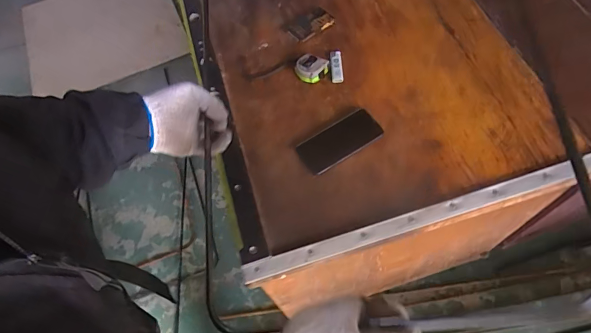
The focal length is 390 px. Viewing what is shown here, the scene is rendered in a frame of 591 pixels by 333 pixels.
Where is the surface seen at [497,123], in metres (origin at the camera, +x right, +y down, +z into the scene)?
(0.376, -0.080, 0.726)

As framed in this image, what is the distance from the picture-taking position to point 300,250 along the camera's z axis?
0.64m

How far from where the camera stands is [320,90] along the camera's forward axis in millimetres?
798

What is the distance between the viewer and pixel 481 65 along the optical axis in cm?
80.1

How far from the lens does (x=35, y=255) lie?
24.3 centimetres

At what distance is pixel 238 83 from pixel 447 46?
450 millimetres

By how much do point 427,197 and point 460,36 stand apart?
0.40 m

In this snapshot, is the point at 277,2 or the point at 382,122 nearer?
the point at 382,122

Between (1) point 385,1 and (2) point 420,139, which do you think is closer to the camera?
(2) point 420,139

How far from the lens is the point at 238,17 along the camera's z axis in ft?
3.05

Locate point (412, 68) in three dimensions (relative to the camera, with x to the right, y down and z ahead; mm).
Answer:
(235, -198, 785)

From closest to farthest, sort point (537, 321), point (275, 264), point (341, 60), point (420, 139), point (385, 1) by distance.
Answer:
point (275, 264) → point (420, 139) → point (341, 60) → point (385, 1) → point (537, 321)

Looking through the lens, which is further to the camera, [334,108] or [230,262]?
[230,262]

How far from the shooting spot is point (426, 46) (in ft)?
2.69

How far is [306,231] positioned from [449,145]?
0.981 feet

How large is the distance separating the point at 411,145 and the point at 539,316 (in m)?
0.92

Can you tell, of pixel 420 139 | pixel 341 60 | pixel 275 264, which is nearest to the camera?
pixel 275 264

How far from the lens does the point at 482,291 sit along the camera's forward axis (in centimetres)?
131.0

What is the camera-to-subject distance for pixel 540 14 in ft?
2.94

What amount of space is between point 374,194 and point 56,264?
20.27 inches

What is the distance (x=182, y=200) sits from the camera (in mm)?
1552

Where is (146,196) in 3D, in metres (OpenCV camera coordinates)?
(-0.603, 0.122, 1.575)

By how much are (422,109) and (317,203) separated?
0.924ft
